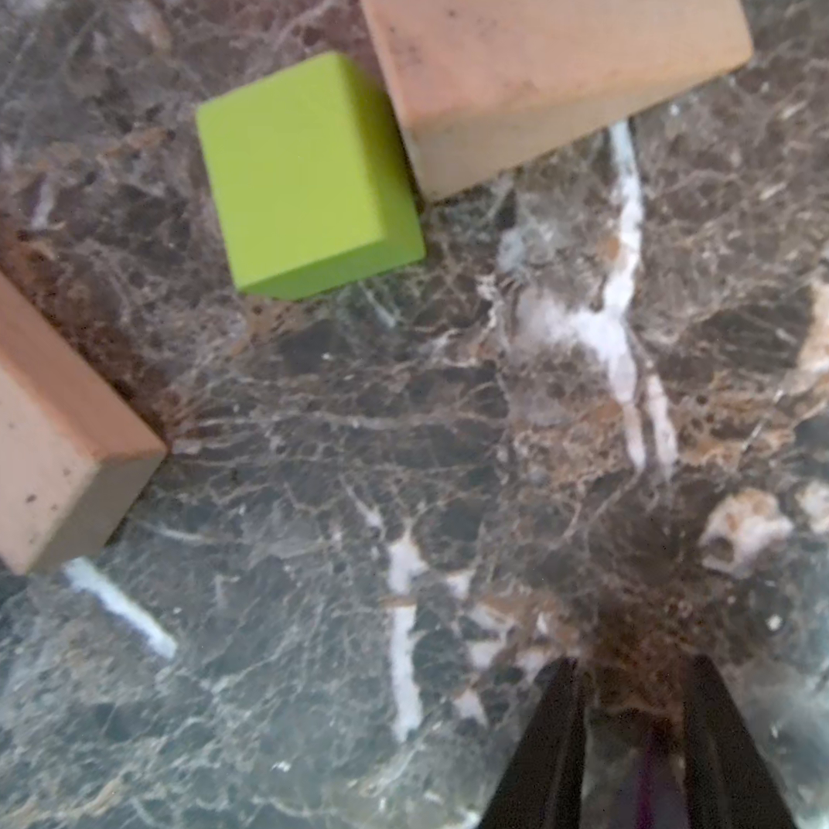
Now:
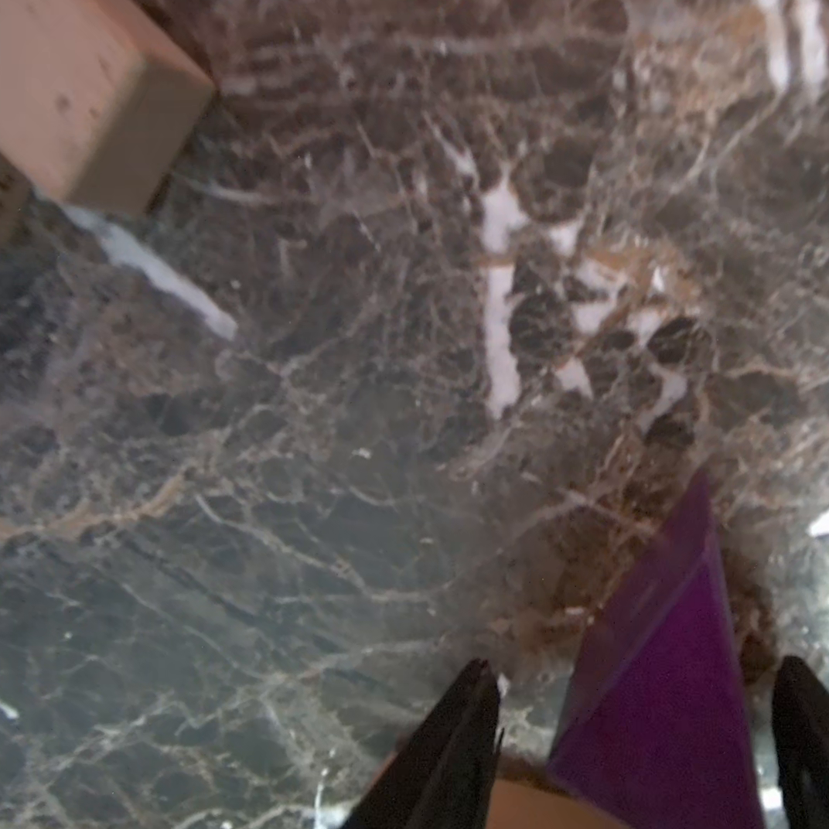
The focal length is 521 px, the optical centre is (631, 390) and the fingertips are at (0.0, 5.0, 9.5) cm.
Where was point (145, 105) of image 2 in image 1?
[100, 490]
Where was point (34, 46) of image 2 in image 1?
[11, 454]
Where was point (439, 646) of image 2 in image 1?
out of view
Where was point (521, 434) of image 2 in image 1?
[424, 756]
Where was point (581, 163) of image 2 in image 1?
[472, 521]
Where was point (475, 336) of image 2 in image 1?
[383, 665]
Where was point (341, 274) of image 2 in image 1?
[267, 607]
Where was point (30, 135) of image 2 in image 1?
[2, 524]
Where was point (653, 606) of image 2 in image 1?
out of view
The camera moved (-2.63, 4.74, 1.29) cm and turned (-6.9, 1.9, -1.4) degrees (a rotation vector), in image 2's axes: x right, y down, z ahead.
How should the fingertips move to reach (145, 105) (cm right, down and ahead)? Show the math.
Match in image 1: (100, 490)
Lens distortion: small
Corrected for the turn = (100, 490) rotated by (6.9, -1.9, 1.4) degrees = (70, 415)
Shift in y = 415 - 105 = 310 px
Pixels from centre = 415 - 390 = 25 px
Depth = (focal length × move down - pixels from centre × move ahead) / shift = (521 × 4.74 - 25 × 1.29) / 310 = (2469.54 - 32.25) / 310 = 2437.29 / 310 = 7.9 cm
Right of the camera ≈ -7.4 cm
Down from the camera ≈ -4.0 cm
From the fingertips = (right, down, depth) - fingertips = (-7.4, -4.0, 7.9) - (0.0, 5.0, 9.5) = (-7.4, -9.0, -1.6) cm
Would the fingertips close on that exact spot? no
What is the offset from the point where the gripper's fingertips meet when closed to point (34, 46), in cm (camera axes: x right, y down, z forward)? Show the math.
Match in image 1: (11, 454)
Lens distortion: small
Corrected for the turn = (11, 454) rotated by (6.9, -1.9, 1.4) degrees = (-29, 376)
Shift in y = 376 - 46 = 330 px
Pixels from centre = 376 - 390 = -14 px
Depth = (focal length × move down - pixels from centre × move ahead) / shift = (521 × 4.74 - (-14) × 1.29) / 330 = (2469.54 - (-18.06)) / 330 = 2487.6 / 330 = 7.5 cm
Right of the camera ≈ -8.6 cm
Down from the camera ≈ -4.7 cm
From the fingertips = (right, down, depth) - fingertips = (-8.6, -4.7, 7.5) - (0.0, 5.0, 9.5) = (-8.6, -9.7, -2.0) cm
Would the fingertips close on that exact spot? no
